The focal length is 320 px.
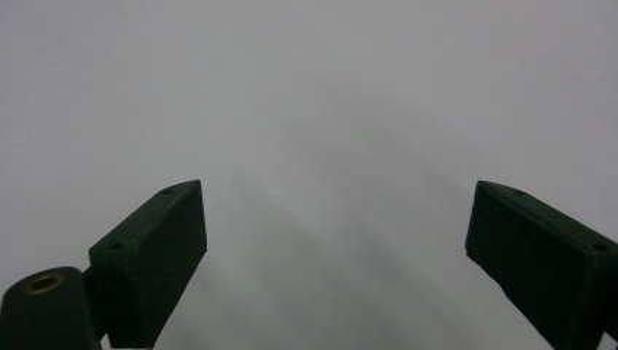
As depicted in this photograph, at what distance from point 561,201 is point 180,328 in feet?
0.590

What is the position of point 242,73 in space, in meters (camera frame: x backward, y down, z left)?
(-0.169, -0.054, 0.035)

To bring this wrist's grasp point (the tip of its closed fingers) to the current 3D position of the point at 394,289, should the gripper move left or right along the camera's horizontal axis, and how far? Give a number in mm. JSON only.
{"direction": "right", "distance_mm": 25}

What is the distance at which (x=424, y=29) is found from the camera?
0.679ft

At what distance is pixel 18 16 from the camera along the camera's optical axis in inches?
6.61

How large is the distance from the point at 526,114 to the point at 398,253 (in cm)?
12.1

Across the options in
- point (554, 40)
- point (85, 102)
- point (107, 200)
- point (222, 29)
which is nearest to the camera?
point (107, 200)

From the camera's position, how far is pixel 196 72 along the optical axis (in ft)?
0.541

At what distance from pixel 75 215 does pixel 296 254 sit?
8.8 cm

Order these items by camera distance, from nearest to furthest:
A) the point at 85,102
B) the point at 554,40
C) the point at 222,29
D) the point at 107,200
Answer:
the point at 107,200, the point at 85,102, the point at 222,29, the point at 554,40

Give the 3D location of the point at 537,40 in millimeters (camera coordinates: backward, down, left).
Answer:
(-217, -93, -158)

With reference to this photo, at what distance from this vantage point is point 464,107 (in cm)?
17.7

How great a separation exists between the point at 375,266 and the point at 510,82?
0.149 m

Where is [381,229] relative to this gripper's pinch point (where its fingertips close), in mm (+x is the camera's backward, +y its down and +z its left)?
(-24, 17, -22)

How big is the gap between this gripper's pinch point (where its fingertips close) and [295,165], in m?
0.038

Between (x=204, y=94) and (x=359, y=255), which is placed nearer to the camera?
(x=359, y=255)

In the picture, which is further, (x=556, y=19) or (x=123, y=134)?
(x=556, y=19)

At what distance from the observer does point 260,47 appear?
0.180 metres

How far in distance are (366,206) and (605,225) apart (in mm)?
118

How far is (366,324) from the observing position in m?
0.118

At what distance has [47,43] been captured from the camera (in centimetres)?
16.2

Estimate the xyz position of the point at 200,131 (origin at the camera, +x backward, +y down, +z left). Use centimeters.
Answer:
(-14.8, -2.0, 5.0)

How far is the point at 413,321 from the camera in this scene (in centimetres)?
12.0

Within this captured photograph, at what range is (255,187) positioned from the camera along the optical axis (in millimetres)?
138

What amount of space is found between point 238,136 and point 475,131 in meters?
0.125

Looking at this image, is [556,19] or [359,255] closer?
[359,255]

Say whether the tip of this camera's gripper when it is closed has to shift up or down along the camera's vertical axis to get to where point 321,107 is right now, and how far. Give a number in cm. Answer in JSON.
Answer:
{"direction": "up", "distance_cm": 4.1}
